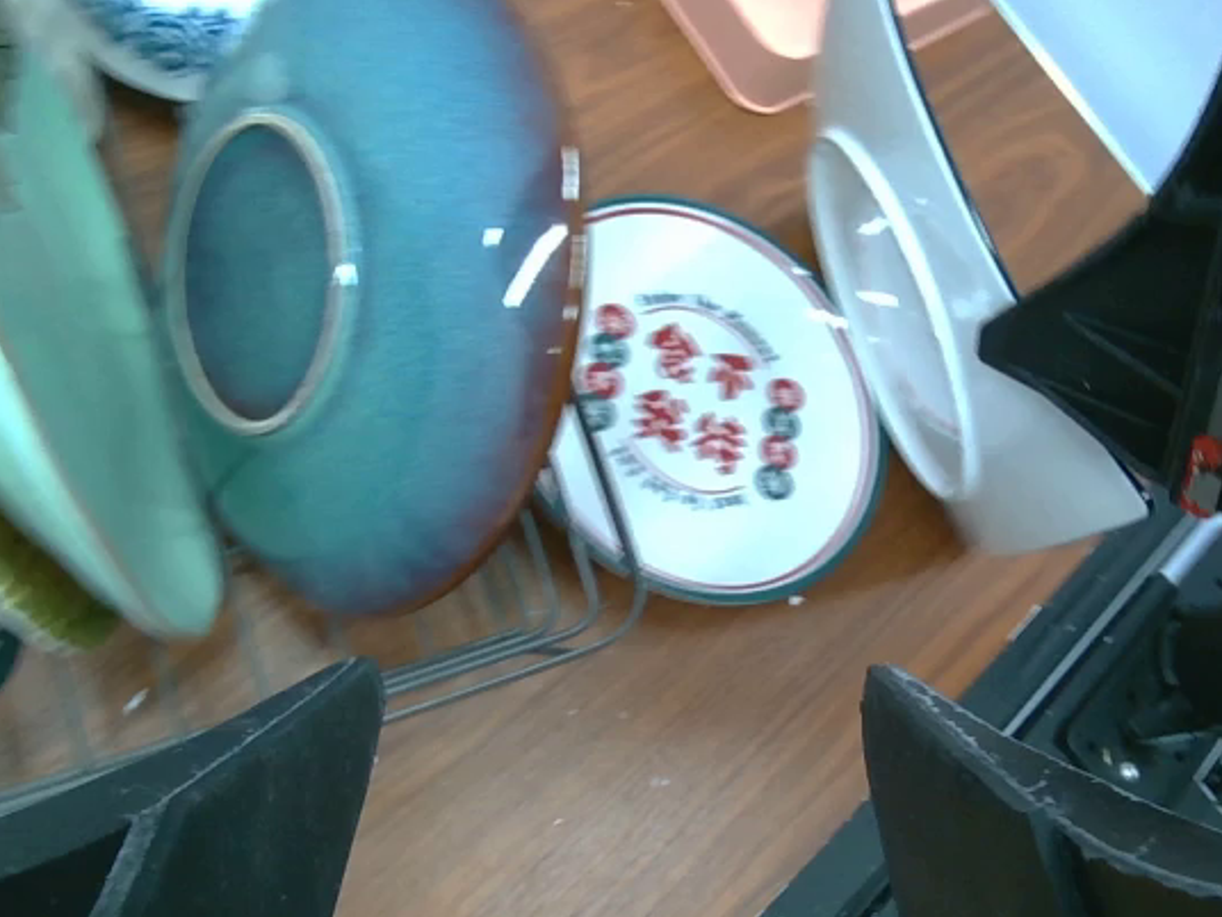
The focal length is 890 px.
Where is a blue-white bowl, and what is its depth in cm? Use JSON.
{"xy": [158, 35], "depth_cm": 34.4}
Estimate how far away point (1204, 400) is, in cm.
19.0
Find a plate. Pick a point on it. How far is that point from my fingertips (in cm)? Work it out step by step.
Where the fingertips would meet: pixel (617, 681), depth ≈ 14.8 cm
Plate: pixel (721, 388), depth ≈ 43.8 cm
Forward = object depth - fingertip depth = 43.8 - 14.8 = 29.0 cm
Right of the fingertips ≈ 3.5 cm
Down from the fingertips ≈ -9.6 cm
Distance = sqrt(forward^2 + right^2 + down^2) = sqrt(29.0^2 + 3.5^2 + (-9.6)^2) = 30.7 cm
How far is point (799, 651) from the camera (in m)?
0.421
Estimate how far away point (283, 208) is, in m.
0.256
